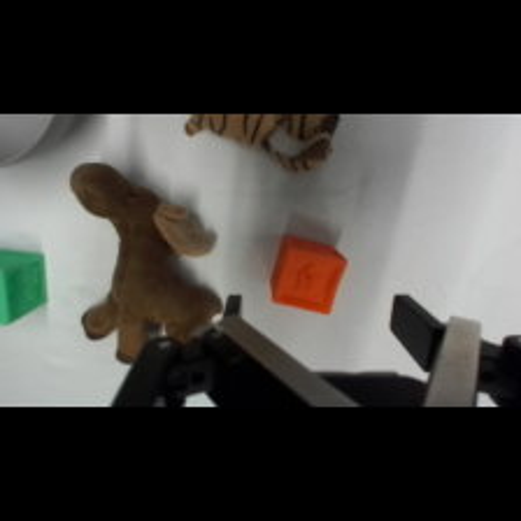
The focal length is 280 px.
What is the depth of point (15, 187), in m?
0.270
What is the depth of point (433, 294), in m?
0.302
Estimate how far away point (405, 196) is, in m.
0.275
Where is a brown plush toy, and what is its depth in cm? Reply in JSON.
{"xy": [145, 287], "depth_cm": 23.5}
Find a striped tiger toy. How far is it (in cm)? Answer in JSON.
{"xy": [315, 131], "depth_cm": 20.9}
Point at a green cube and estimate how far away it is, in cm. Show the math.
Position in the image: (22, 275)
Opposite edges: (23, 254), (23, 315)
Span in pixels = 315 - 254 = 61 px
Physical span ~ 5.8 cm
Depth = focal length * physical span / span in pixels = 280 * 5.8 / 61 = 26.6 cm
